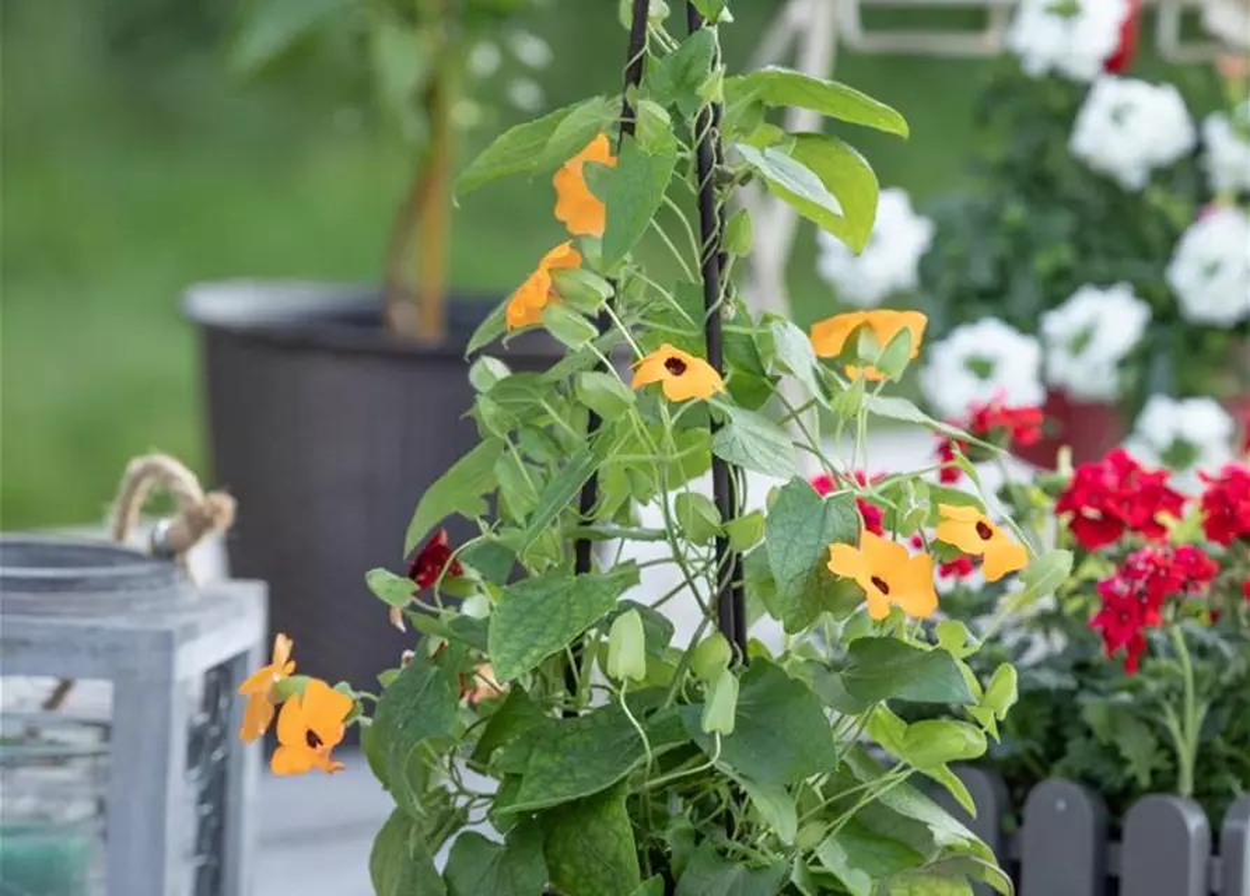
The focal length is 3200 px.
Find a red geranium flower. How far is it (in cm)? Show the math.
Position in the image: (1147, 594)
Opposite edges: (1103, 639), (1200, 548)
Span in the image = sqrt((1200 - 1103)**2 + (639 - 548)**2) = 133 px
Actual span ~ 7.5 cm
Distance = focal length * actual span / span in the image = 3200 * 7.5 / 133 = 180.5 cm
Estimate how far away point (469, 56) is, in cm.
269.9
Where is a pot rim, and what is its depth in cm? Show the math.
Position in the image: (335, 319)
Opposite edges: (181, 303), (556, 345)
Span in the image = sqrt((556 - 181)**2 + (345 - 303)**2) = 377 px
Actual span ~ 32.3 cm
Distance = focal length * actual span / span in the image = 3200 * 32.3 / 377 = 274.2 cm
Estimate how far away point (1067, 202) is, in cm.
291.5
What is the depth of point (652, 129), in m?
1.532
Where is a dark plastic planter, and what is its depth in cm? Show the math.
Position in the image: (331, 450)
Opposite edges: (328, 284), (336, 679)
Span in the image = sqrt((336 - 328)**2 + (679 - 284)**2) = 395 px
Actual span ~ 31.1 cm
Distance = focal length * actual span / span in the image = 3200 * 31.1 / 395 = 251.9 cm
